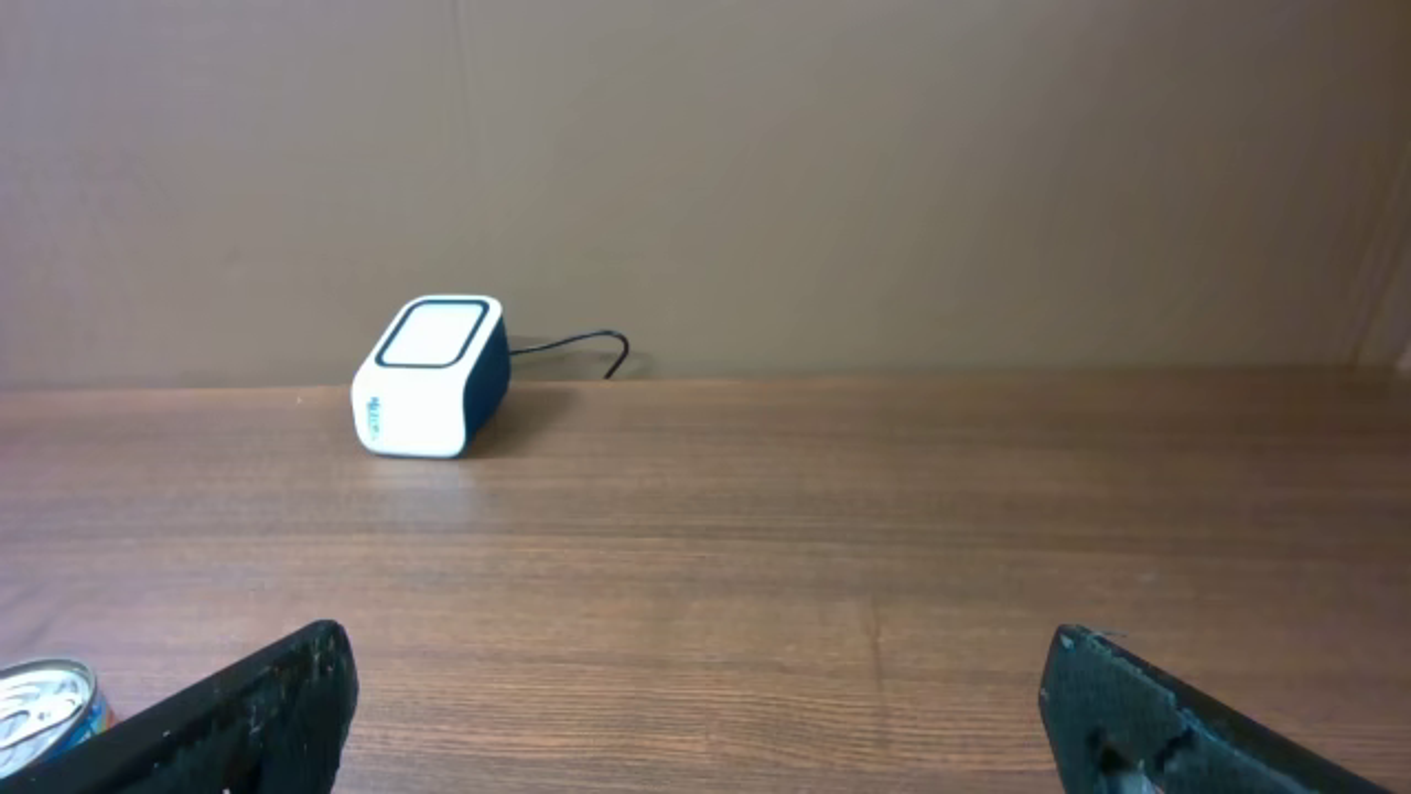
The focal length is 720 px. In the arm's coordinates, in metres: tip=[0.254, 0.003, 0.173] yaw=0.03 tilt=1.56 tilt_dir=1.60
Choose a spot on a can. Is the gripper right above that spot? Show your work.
Can: pixel (45, 706)
Going straight down, the gripper lands: below the picture
Error right in the picture ≈ -0.276 m
Error up in the picture ≈ 0.136 m
Picture right, in the arm's axes = (cos(yaw), sin(yaw)) = (cos(0.03), sin(0.03)) = (1.000, 0.030)
Picture up, in the arm's axes = (-sin(yaw), cos(yaw)) = (-0.030, 1.000)
Move = error right × picture right + error up × picture up = -0.276 × (1.000, 0.030) + 0.136 × (-0.030, 1.000) = (-0.280, 0.128) m
Goal = tip + move = (0.254, 0.003) + (-0.280, 0.128) = (-0.026, 0.131) m
Distance to move = √((-0.280)² + 0.128²) = 0.308 m
Lined up (within 0.02 m)? 0.308 ≥ 0.02, so no
